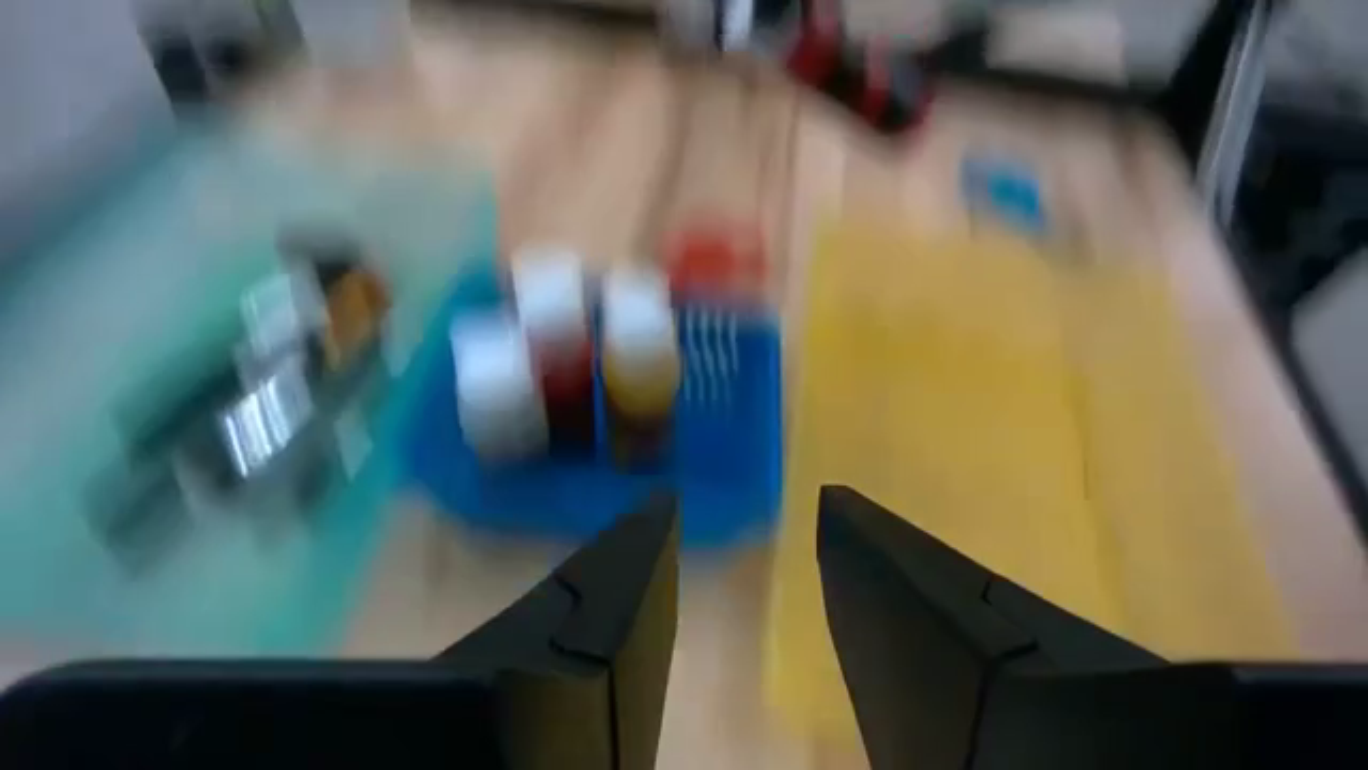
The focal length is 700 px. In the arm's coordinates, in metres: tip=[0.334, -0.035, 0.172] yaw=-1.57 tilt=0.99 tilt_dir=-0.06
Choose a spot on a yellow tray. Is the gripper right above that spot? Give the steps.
Yellow tray: pixel (999, 407)
Spot straight below the gripper: (670, 740)
Offset right in the image ≈ 0.179 m
Offset up in the image ≈ 0.171 m
Image right, in the arm's axes = (cos(yaw), sin(yaw)) = (cos(-1.57), sin(-1.57)) = (0.001, -1.000)
Image up, in the arm's axes = (-sin(yaw), cos(yaw)) = (1.000, 0.001)
Move = offset right × image right + offset up × image up = 0.179 × (0.001, -1.000) + 0.171 × (1.000, 0.001) = (0.171, -0.179) m
Target = tip + move = (0.334, -0.035) + (0.171, -0.179) = (0.505, -0.214) m
Distance to move = √(0.171² + (-0.179)²) = 0.248 m
Lined up (within 0.02 m)? 0.248 ≥ 0.02, so no
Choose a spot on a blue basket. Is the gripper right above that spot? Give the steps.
Blue basket: pixel (558, 499)
Spot straight below the gripper: (670, 740)
Offset right in the image ≈ -0.048 m
Offset up in the image ≈ 0.078 m
Image right, in the arm's axes = (cos(yaw), sin(yaw)) = (cos(-1.57), sin(-1.57)) = (0.001, -1.000)
Image up, in the arm's axes = (-sin(yaw), cos(yaw)) = (1.000, 0.001)
Move = offset right × image right + offset up × image up = -0.048 × (0.001, -1.000) + 0.078 × (1.000, 0.001) = (0.078, 0.048) m
Target = tip + move = (0.334, -0.035) + (0.078, 0.048) = (0.412, 0.013) m
Distance to move = √(0.078² + 0.048²) = 0.092 m
Lined up (within 0.02 m)? 0.092 ≥ 0.02, so no
